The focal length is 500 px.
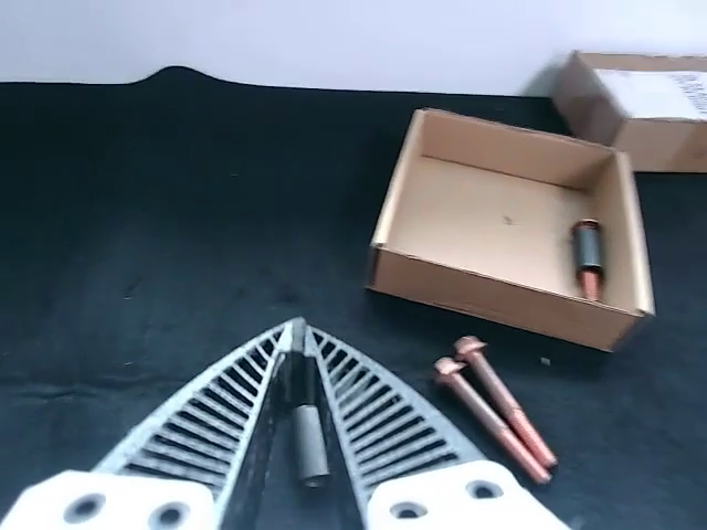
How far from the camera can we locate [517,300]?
261 mm

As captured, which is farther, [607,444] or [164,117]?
[164,117]

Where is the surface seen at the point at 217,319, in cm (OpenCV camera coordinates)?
(-6.6, 3.3, 26.2)

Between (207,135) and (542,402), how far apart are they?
0.277 metres

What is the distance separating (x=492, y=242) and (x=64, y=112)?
30.9cm

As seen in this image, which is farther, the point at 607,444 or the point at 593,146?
the point at 593,146

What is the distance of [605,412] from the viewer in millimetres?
264

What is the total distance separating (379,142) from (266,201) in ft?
0.373

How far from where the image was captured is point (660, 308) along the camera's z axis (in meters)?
0.318

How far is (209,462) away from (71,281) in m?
0.218

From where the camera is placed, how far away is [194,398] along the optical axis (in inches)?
3.78

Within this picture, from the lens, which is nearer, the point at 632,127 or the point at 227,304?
the point at 227,304

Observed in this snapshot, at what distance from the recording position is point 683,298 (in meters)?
0.326

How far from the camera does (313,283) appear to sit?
0.289m

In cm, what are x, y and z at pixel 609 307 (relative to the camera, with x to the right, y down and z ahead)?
(13.2, 2.5, 25.0)

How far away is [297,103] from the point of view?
16.01 inches

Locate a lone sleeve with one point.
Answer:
(308, 441)

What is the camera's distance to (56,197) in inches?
11.85
